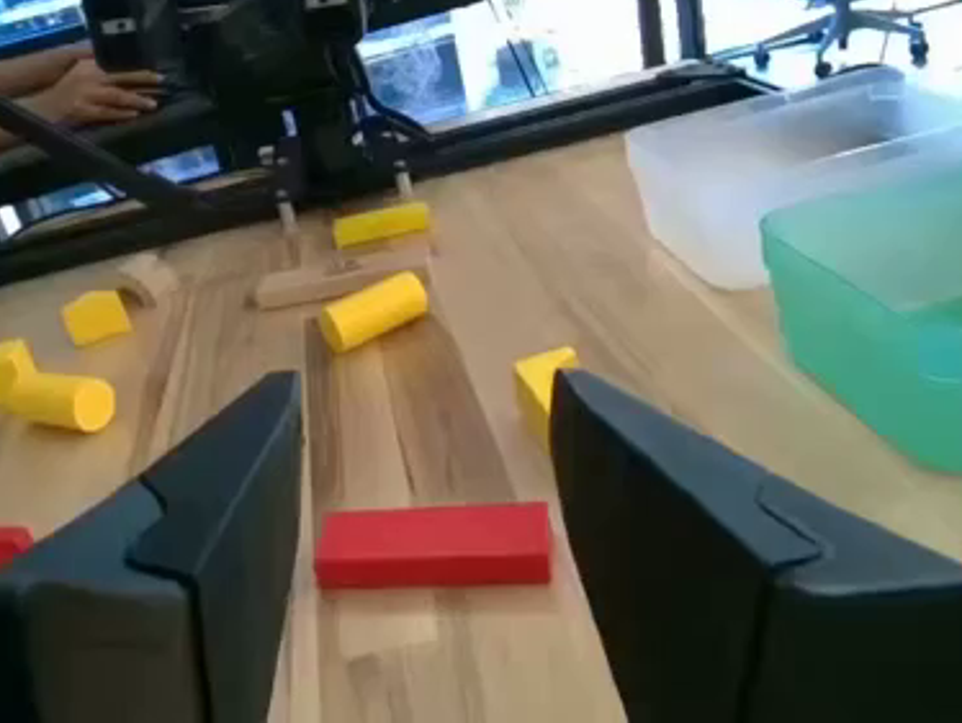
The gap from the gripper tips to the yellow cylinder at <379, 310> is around 385mm.
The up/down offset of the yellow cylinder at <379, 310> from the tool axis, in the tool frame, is 143mm down.
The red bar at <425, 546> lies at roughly 318mm from the camera.
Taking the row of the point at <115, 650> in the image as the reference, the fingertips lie above it.
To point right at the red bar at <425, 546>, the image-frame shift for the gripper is down.
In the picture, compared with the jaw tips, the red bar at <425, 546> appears lower.
